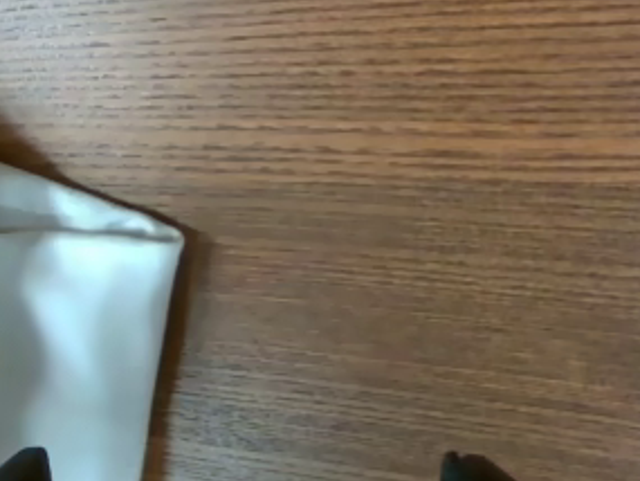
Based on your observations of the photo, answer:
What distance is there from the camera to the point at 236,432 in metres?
0.212

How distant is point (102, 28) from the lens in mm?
190

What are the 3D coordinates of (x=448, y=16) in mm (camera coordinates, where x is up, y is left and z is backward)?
(52, -29, -171)

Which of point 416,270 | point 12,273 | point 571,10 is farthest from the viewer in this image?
point 12,273

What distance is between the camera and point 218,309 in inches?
8.00

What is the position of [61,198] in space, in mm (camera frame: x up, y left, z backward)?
(12, 74, -204)

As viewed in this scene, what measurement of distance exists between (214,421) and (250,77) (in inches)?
3.92

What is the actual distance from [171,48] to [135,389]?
0.330ft

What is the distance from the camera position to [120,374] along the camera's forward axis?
0.705ft

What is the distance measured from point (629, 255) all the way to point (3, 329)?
17.9 cm

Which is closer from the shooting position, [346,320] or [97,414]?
[346,320]

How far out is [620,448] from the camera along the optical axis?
18.8cm

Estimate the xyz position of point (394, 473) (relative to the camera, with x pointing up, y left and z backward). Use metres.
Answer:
(-0.064, -0.020, -0.204)

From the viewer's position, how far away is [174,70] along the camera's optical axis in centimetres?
18.8

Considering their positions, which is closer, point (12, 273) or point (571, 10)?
point (571, 10)

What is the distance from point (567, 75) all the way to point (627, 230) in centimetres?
3.9

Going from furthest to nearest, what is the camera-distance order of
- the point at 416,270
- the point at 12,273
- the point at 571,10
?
the point at 12,273, the point at 416,270, the point at 571,10

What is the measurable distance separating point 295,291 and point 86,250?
0.202 feet

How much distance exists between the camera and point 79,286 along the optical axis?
208mm

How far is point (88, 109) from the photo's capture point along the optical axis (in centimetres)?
19.7

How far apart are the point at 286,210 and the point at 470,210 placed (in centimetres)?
4.7

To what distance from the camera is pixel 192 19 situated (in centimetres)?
18.4
